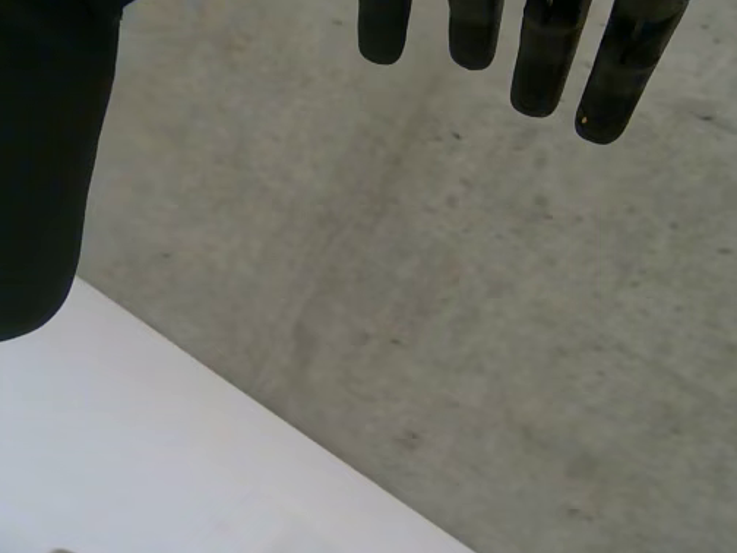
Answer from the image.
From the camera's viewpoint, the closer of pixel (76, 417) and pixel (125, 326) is pixel (76, 417).
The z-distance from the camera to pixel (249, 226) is 78 centimeters.
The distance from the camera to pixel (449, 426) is 71 centimeters.
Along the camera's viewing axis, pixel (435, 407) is 71 centimeters out.
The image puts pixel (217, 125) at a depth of 79 centimeters.
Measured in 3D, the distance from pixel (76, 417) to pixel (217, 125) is 43 centimeters.
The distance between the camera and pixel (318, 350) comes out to 75 centimeters.
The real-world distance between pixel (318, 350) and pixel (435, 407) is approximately 17 centimeters.
